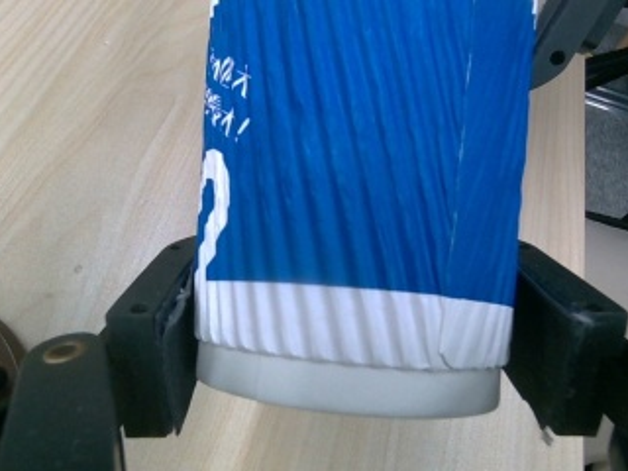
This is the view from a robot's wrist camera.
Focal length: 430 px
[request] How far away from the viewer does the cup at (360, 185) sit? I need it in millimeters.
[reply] The distance between the lens and the cup at (360, 185) is 55 mm.
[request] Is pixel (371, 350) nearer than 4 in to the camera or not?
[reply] Yes
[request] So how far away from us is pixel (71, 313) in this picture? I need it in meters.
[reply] Along the camera's viewing axis, pixel (71, 313) is 0.17 m out.
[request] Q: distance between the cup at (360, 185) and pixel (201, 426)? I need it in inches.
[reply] The estimated distance from pixel (201, 426) to the cup at (360, 185) is 6 in.
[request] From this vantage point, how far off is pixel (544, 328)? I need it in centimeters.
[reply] The depth of pixel (544, 328) is 7 cm.
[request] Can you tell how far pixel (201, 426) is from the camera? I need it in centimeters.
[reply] Pixel (201, 426) lies at roughly 16 cm from the camera.
